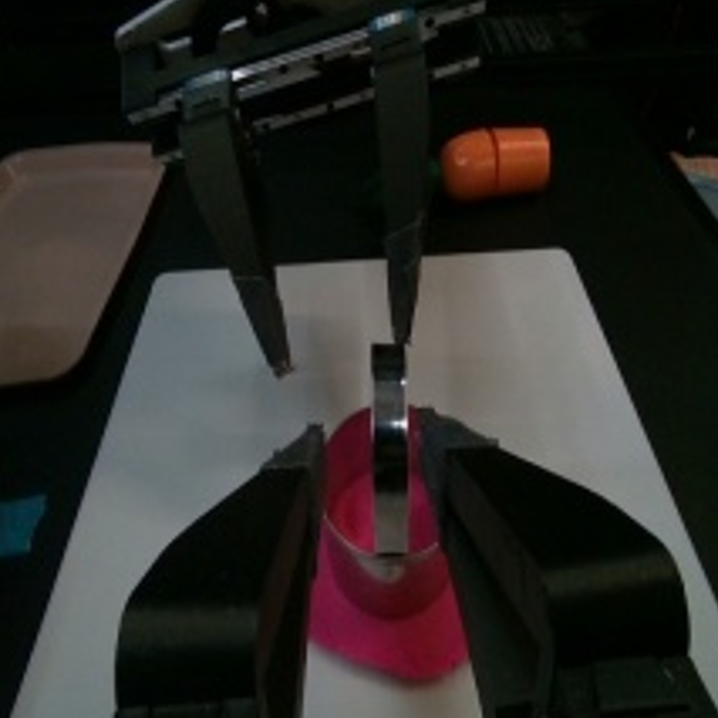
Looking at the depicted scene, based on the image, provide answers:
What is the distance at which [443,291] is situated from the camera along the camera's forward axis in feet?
1.054

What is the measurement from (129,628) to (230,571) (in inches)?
0.58

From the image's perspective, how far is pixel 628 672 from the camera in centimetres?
7.2

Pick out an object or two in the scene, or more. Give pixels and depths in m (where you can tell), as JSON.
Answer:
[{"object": "dough", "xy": [389, 598], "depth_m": 0.191}, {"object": "cutter", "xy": [385, 463]}]

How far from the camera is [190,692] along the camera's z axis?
7.0 centimetres

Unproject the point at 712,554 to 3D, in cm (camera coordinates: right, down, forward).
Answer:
(14.7, 6.1, 21.6)

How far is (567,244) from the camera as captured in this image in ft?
1.131

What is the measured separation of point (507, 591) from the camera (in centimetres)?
8.9

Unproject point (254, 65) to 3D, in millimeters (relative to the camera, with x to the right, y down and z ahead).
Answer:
(-37, -77, 184)

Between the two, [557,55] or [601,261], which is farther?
[557,55]

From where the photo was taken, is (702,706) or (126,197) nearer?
(702,706)

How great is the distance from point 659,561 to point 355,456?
151 mm

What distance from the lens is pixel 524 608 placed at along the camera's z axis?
82 millimetres

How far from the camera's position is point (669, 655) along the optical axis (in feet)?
0.236

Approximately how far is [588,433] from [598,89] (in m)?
0.330

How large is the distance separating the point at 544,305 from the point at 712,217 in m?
0.146

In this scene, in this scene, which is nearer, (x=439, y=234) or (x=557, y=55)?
(x=439, y=234)

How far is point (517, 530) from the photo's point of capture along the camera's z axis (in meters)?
0.084
